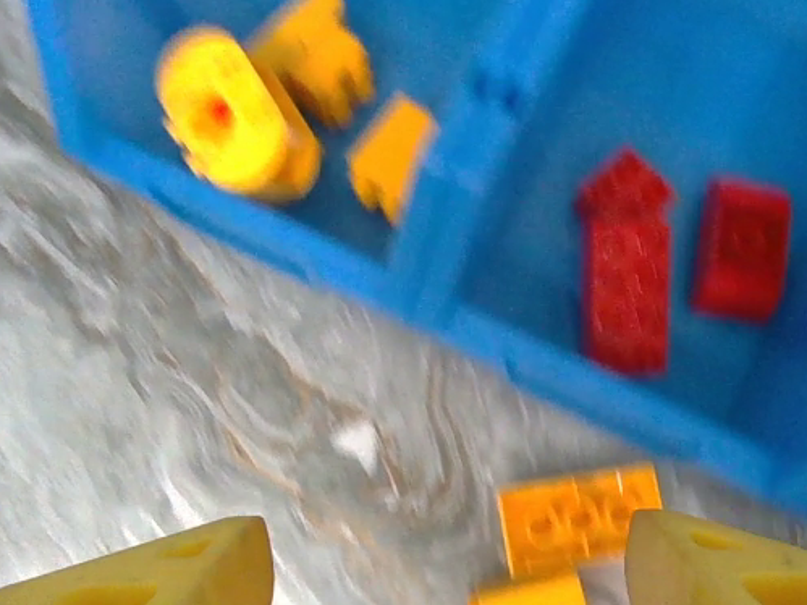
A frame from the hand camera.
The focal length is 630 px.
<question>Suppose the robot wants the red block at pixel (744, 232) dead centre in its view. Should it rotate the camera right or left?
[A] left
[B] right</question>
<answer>[B]</answer>
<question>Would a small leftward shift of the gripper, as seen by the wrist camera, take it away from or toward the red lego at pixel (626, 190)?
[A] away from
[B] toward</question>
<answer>[A]</answer>
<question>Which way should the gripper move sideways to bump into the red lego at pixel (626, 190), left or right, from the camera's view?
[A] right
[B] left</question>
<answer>[A]</answer>
